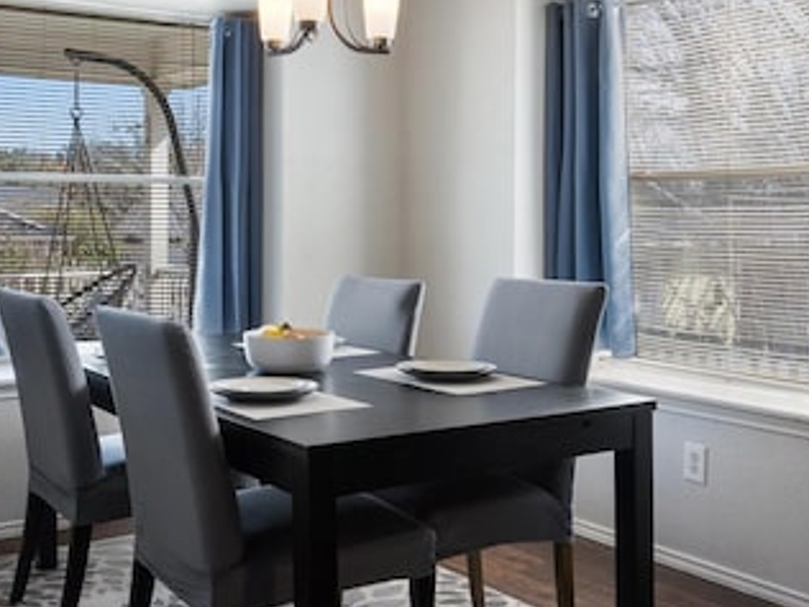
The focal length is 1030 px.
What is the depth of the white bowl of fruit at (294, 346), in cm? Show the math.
Endpoints: (242, 347), (335, 350)
True span ~ 23.6 cm
Span in the image = sqrt((335 - 242)**2 + (350 - 347)**2) = 93 px
Distance from the camera = focal length * true span / span in the image = 1030 * 23.6 / 93 = 261.4 cm
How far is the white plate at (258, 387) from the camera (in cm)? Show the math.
Endpoints: (210, 389), (318, 389)
True span ~ 23.6 cm
Span in the image = 318 - 210 = 108 px
Distance from the camera = focal length * true span / span in the image = 1030 * 23.6 / 108 = 225.1 cm
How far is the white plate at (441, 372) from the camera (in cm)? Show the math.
Endpoints: (397, 369), (495, 372)
True span ~ 24.2 cm
Span in the image = sqrt((495 - 397)**2 + (372 - 369)**2) = 98 px
Distance from the camera = focal length * true span / span in the image = 1030 * 24.2 / 98 = 254.3 cm
